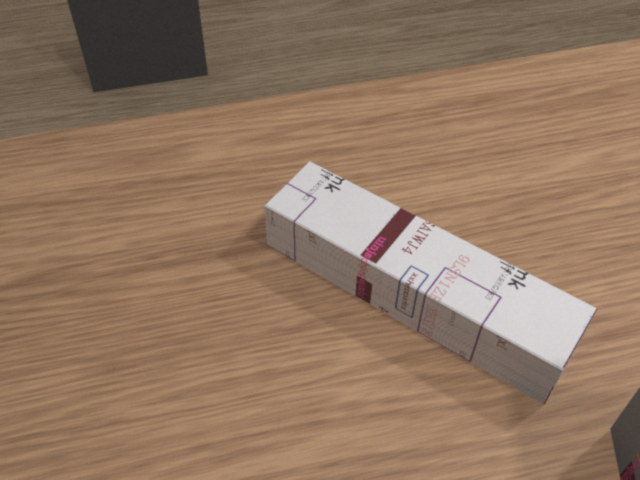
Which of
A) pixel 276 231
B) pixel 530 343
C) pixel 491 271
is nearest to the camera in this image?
pixel 530 343

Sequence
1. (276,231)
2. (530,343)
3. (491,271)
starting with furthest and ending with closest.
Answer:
1. (276,231)
2. (491,271)
3. (530,343)

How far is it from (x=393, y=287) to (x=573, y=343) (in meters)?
0.10

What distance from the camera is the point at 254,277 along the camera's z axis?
47.1cm

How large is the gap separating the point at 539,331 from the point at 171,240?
236 millimetres

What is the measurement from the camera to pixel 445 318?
42.0cm

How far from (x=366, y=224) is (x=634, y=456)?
0.619 ft

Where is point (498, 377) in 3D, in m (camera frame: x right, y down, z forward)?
(0.101, 0.078, 0.427)

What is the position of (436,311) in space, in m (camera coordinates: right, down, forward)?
(0.065, 0.040, 0.421)

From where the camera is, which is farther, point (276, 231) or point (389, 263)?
point (276, 231)

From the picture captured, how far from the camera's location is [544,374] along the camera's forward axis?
0.40 meters

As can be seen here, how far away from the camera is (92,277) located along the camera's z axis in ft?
1.54

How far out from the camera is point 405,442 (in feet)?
1.32

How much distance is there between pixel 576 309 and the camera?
1.348ft

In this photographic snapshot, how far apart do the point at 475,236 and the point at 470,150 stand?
0.08 meters

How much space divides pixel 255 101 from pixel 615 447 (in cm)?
34.8

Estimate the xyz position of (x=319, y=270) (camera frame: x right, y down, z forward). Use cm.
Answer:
(0.0, 1.9, 46.8)

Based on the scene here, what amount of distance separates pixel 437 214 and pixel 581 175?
112mm

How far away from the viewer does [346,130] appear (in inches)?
21.93

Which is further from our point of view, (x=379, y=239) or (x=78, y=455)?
(x=379, y=239)

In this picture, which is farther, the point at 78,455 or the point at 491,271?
the point at 491,271

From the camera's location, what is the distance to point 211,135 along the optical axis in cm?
55.2

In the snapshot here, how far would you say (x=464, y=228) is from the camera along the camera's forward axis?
0.50m
